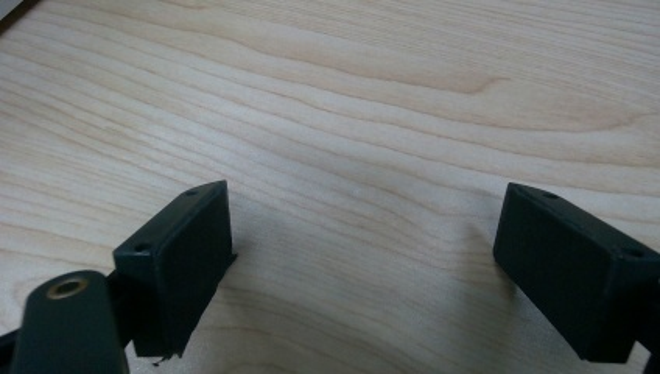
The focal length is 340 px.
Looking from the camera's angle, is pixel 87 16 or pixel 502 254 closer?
pixel 502 254

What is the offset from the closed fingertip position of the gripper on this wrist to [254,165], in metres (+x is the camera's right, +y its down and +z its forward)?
(-0.035, -0.014, 0.005)

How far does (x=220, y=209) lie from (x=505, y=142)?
100 millimetres

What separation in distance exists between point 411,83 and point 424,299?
0.271 ft

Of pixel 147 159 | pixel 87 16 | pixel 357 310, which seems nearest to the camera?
pixel 357 310

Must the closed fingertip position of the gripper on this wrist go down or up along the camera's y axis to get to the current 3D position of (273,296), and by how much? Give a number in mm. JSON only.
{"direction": "down", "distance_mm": 25}

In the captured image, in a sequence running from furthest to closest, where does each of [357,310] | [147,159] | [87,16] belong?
[87,16]
[147,159]
[357,310]

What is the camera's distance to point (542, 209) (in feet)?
0.243

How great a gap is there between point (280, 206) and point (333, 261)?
25 millimetres

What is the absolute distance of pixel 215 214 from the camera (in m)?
0.081

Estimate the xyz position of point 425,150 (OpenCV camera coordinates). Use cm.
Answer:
(3.4, -1.3, 12.0)

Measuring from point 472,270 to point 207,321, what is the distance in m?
0.078

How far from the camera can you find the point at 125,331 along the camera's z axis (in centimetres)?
5.9

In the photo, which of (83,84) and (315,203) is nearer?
(315,203)

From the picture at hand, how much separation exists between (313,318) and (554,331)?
6.7cm

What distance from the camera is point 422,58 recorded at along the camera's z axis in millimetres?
140

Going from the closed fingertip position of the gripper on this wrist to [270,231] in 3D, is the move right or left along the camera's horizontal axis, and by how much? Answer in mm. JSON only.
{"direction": "left", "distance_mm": 27}

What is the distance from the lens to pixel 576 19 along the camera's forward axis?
0.151m

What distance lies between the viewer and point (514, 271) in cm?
8.5

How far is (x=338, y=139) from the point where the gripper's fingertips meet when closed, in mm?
26

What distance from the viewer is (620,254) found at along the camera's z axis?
0.058 meters

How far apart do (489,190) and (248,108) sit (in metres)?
0.091

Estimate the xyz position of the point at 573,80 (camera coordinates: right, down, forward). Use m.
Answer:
(0.098, -0.043, 0.135)

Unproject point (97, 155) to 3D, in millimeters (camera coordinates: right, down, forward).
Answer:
(-82, -11, 119)

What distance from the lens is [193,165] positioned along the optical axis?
11.7cm

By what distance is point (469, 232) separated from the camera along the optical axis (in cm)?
10.6

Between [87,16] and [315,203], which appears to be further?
[87,16]
